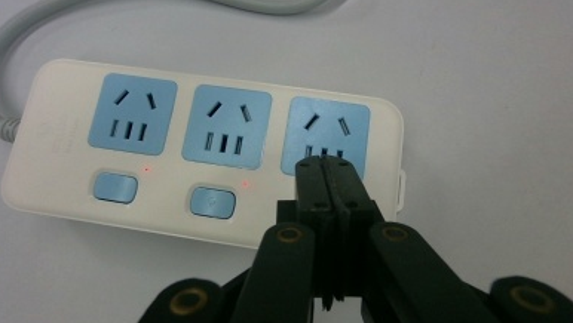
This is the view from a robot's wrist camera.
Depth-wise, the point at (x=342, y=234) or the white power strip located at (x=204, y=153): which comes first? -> The point at (x=342, y=234) sits closer.
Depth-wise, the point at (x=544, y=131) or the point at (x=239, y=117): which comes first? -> The point at (x=239, y=117) sits closer.
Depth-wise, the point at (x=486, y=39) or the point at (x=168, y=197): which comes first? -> The point at (x=168, y=197) sits closer.
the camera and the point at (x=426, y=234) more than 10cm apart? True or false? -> true
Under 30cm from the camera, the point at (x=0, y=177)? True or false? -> true
